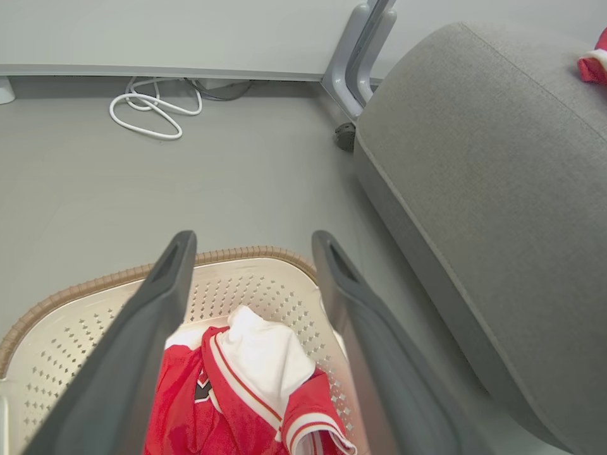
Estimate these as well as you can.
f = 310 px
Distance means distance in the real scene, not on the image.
The Euclidean distance from point [448, 200] to point [530, 109] measures 132 millimeters.
Taking point [530, 109] as the reference, point [448, 200] is farther away by 76 millimeters.
The camera depth at point [511, 79] is 372 millimeters.
Of point [125, 65] and point [99, 229], the camera is farther from point [125, 65].
